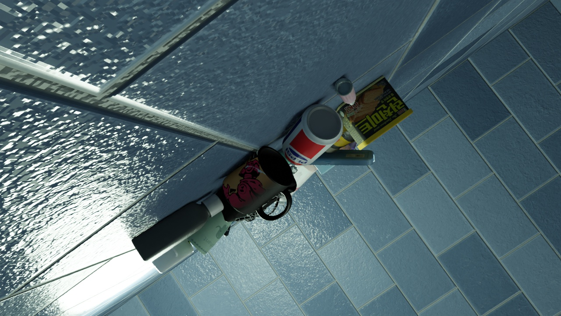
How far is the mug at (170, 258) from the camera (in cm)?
91.8
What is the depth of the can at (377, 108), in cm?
86.9
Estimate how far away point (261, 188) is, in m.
0.670
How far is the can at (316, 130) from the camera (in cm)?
68.9
